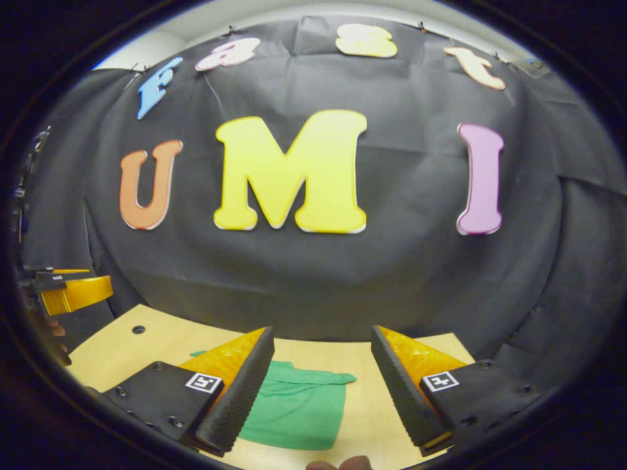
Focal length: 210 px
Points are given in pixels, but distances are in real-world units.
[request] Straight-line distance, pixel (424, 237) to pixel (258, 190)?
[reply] ~384 millimeters
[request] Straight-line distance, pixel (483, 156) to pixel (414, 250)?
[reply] ~333 millimeters
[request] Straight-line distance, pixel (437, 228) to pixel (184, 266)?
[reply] ~647 millimeters
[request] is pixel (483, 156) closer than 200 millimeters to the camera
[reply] Nope
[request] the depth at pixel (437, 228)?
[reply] ~416 millimeters
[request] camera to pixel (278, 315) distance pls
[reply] ~502 millimeters
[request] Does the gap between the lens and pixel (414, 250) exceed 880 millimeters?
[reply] Nope
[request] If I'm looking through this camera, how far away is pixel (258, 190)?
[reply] ~440 millimeters
